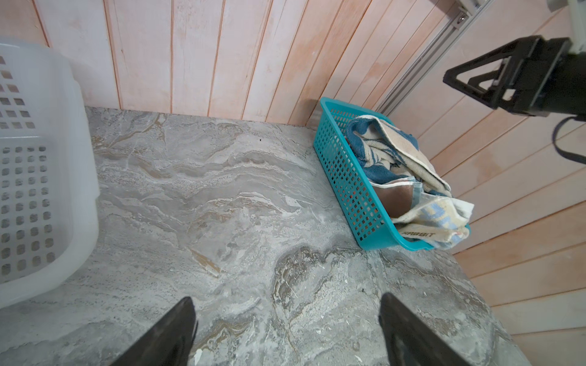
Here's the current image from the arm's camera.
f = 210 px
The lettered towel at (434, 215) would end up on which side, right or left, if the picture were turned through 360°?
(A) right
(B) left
A
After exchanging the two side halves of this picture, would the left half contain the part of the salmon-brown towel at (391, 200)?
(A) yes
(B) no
A
